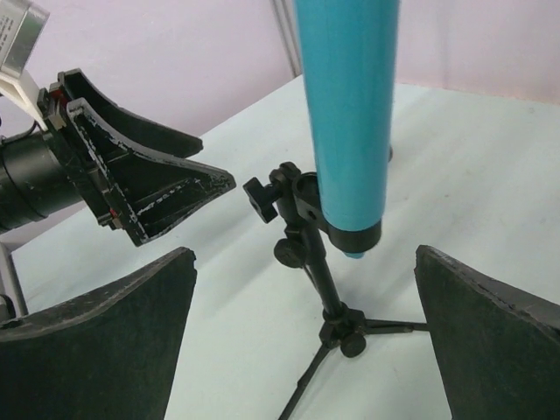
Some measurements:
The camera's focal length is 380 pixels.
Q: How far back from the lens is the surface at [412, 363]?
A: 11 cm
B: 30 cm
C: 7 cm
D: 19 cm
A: B: 30 cm
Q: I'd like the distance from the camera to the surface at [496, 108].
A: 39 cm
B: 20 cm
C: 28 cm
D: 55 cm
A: D: 55 cm
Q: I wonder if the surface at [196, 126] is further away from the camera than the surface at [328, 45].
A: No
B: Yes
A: B: Yes
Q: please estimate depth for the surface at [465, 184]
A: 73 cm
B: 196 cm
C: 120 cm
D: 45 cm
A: D: 45 cm
